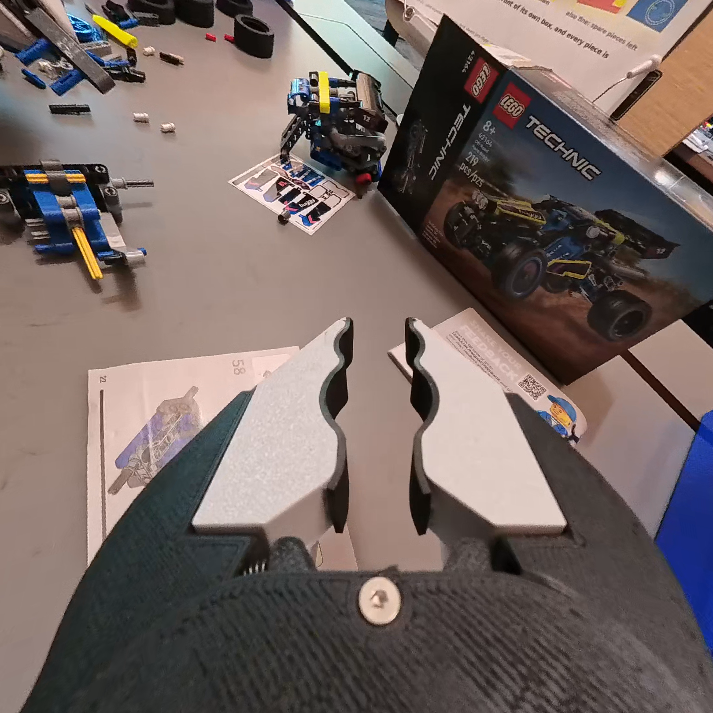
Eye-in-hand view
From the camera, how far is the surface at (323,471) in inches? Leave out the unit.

2.9

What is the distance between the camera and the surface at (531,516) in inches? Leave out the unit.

2.5

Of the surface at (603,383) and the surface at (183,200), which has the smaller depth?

surface at (183,200)

